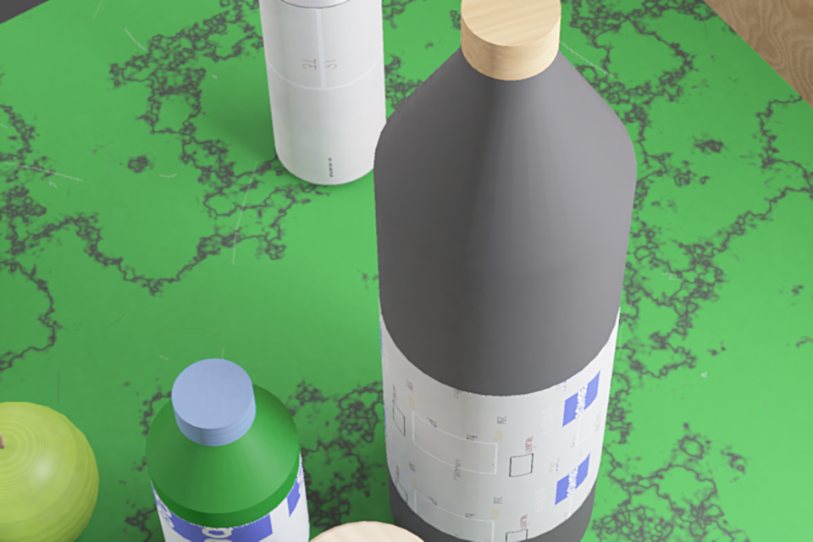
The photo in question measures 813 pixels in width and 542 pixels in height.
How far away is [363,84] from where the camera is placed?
0.910 metres

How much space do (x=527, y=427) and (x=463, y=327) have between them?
7.0cm

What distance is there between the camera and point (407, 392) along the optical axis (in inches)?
29.48

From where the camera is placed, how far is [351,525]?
2.475 ft

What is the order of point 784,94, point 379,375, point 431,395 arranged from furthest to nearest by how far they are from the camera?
1. point 784,94
2. point 379,375
3. point 431,395

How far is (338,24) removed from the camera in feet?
2.848

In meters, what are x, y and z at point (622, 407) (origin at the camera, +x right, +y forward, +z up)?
(0.095, 0.896, -0.060)

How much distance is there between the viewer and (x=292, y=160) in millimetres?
955

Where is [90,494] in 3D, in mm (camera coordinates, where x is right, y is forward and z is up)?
(-129, 834, -91)

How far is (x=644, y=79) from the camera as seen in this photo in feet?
3.280

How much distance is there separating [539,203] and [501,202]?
1.2 cm

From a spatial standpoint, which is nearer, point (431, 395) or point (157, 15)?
point (431, 395)

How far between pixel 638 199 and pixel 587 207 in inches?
12.16

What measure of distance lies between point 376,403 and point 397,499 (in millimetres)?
71

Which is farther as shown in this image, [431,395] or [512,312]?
[431,395]

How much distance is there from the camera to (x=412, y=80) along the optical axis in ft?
3.285

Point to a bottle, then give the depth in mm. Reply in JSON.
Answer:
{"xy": [500, 284], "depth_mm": 661}

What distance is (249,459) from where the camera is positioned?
76.5cm
